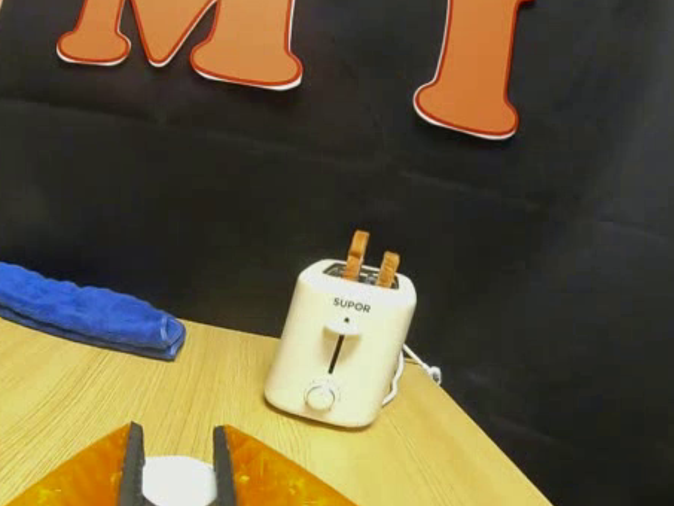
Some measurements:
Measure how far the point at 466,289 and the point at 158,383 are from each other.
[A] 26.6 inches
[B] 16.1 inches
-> [B] 16.1 inches
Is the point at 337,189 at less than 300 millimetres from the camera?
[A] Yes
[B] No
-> [B] No
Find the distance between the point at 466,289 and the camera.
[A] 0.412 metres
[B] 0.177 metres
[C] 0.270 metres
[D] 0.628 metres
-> [D] 0.628 metres
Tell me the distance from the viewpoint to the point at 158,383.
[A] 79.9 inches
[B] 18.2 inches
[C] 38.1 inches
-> [B] 18.2 inches
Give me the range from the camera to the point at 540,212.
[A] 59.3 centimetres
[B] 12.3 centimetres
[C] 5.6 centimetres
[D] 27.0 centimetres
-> [A] 59.3 centimetres
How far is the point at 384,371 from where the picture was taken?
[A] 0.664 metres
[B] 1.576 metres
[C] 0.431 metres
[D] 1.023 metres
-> [C] 0.431 metres
